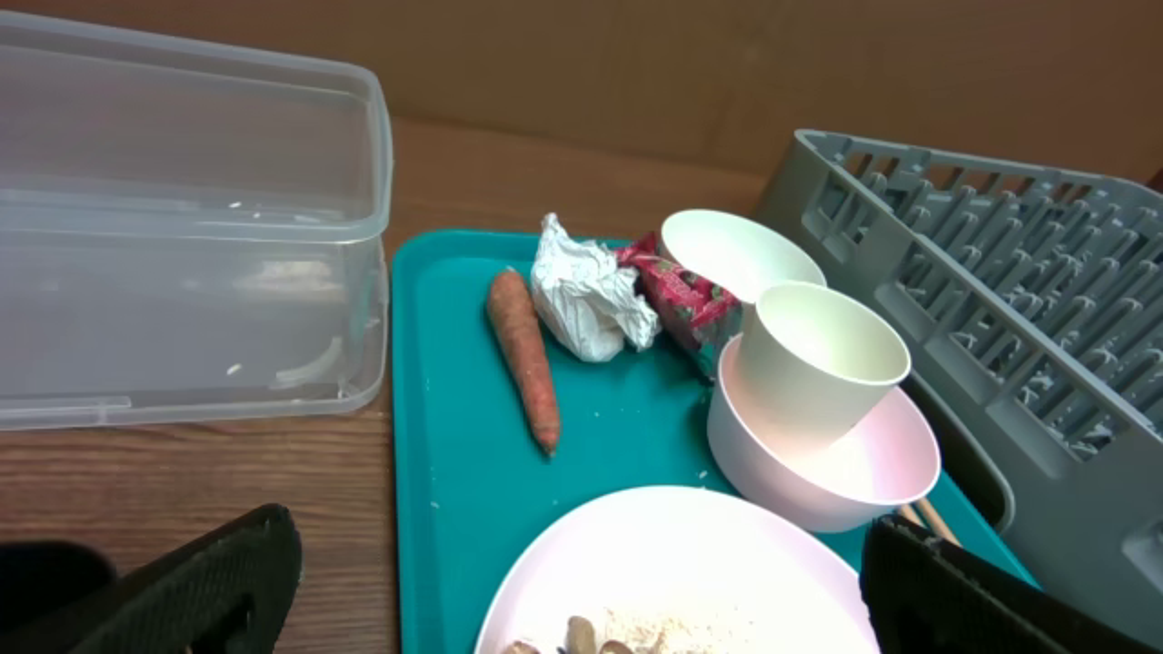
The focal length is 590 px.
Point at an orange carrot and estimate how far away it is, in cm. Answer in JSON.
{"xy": [511, 302], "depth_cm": 34.2}
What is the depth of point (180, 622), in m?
0.068
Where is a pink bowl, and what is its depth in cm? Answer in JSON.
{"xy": [802, 489], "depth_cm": 26.8}
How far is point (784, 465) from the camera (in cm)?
26.7
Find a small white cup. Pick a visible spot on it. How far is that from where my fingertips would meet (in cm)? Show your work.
Where the fingertips would meet: pixel (577, 537), depth ≈ 9.5 cm
Small white cup: pixel (796, 324), depth ≈ 30.4 cm
Forward = object depth - fingertip depth = 30.4 - 9.5 = 20.9 cm
Right of the fingertips ≈ 11.1 cm
Down from the fingertips ≈ -3.6 cm
Total distance = sqrt(forward^2 + right^2 + down^2) = sqrt(20.9^2 + 11.1^2 + (-3.6)^2) = 23.9 cm
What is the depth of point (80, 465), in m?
0.237
